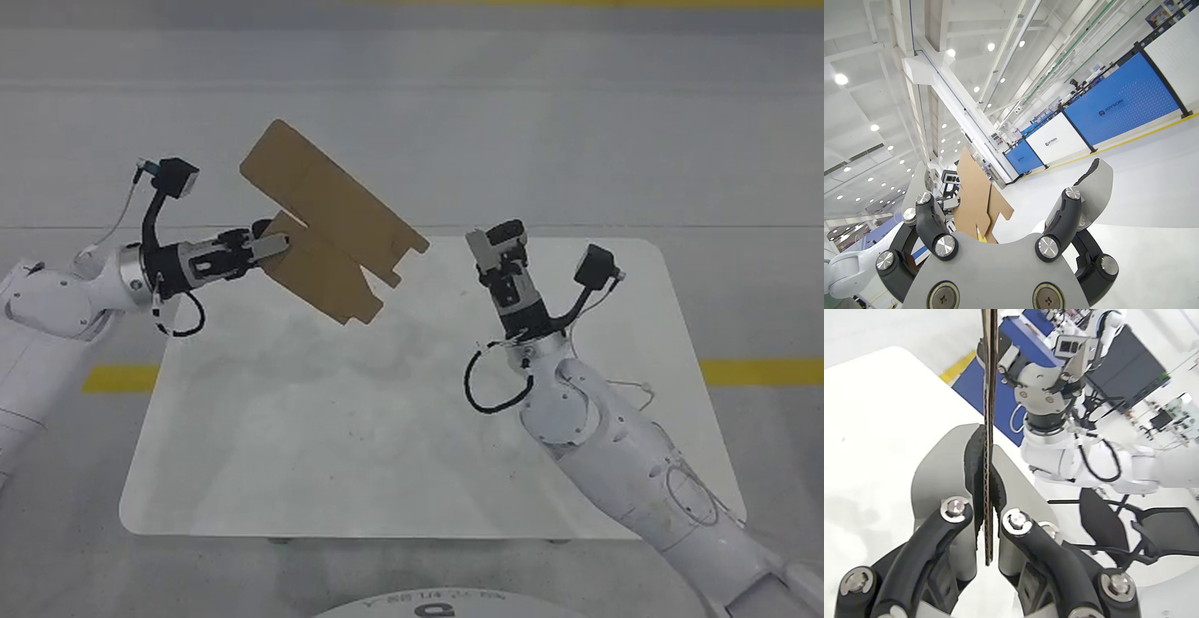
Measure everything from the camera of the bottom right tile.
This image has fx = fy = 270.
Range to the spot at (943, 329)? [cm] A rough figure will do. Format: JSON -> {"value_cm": 283}
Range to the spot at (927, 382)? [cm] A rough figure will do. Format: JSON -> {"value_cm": 76}
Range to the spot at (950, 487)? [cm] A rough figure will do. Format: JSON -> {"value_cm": 10}
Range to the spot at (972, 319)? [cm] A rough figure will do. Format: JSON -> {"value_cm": 366}
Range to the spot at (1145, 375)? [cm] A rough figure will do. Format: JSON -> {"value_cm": 525}
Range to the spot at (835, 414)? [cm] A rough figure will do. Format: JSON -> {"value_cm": 48}
